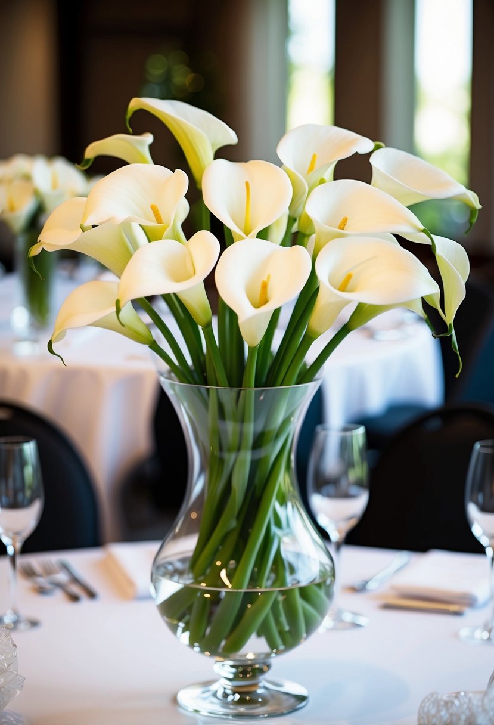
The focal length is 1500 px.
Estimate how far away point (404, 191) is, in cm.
137.6
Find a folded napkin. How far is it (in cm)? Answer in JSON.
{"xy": [446, 578], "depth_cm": 170.1}
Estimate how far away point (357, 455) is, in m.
1.702
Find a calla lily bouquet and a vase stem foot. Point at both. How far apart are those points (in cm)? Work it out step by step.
Calla lily bouquet: pixel (238, 346), depth ~ 140.8 cm
Vase stem foot: pixel (242, 694), depth ~ 140.2 cm
Gap across the image ~ 32.6 cm
Depth gap = 140.8 - 140.2 = 0.6 cm
Distance = sqrt(gap across the image**2 + depth gap**2) = sqrt(32.6**2 + 0.6**2) = 32.6 cm
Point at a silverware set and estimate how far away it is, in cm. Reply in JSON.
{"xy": [56, 578], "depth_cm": 173.5}
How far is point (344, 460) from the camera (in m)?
1.695
